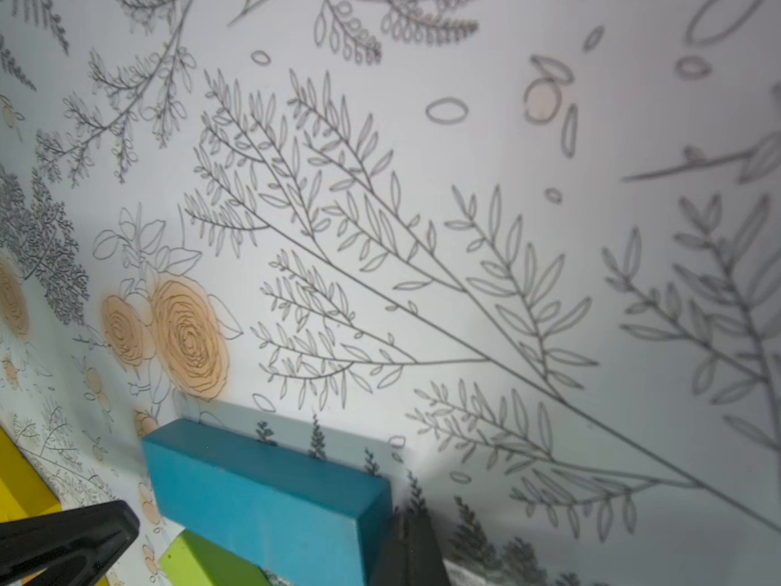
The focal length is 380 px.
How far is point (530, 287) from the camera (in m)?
0.069
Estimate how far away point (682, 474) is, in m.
0.065
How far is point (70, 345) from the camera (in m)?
0.171
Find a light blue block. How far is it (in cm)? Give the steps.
Location: (298, 514)
Endpoints: (241, 557), (277, 446)
Apparent size = √((277 - 241)² + (557 - 446)²) = 117 px
Physical size ≈ 3.2 cm
Depth = focal length · physical size / apparent size = 380 · 3.2 / 117 = 10.4 cm
